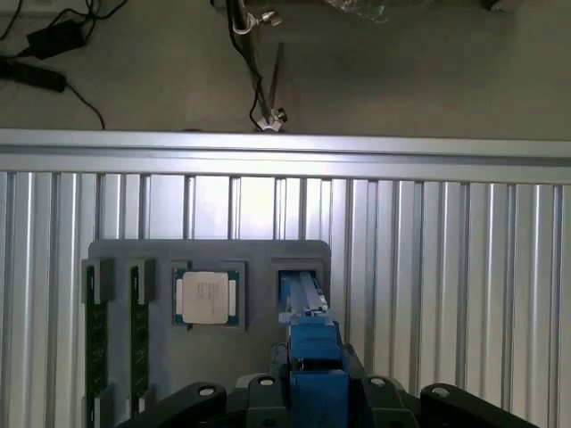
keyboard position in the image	not found
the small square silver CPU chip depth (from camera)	0.281 meters
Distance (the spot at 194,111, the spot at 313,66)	0.425 meters
